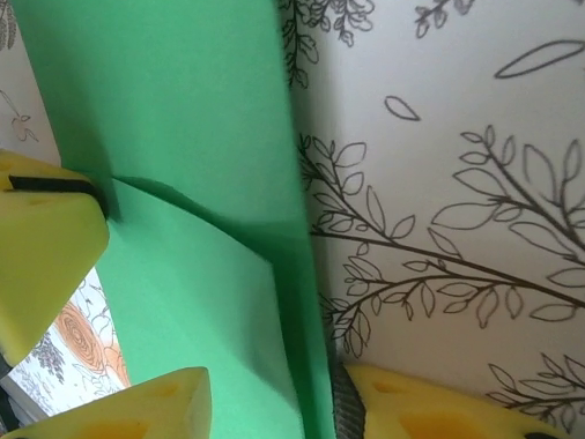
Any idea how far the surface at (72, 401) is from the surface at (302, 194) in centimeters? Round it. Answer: ~22 cm
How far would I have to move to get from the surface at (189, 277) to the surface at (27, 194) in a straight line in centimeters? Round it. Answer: ~4 cm
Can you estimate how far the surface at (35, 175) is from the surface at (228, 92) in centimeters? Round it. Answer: ~7 cm
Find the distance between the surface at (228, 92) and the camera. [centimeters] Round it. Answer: ~8 cm
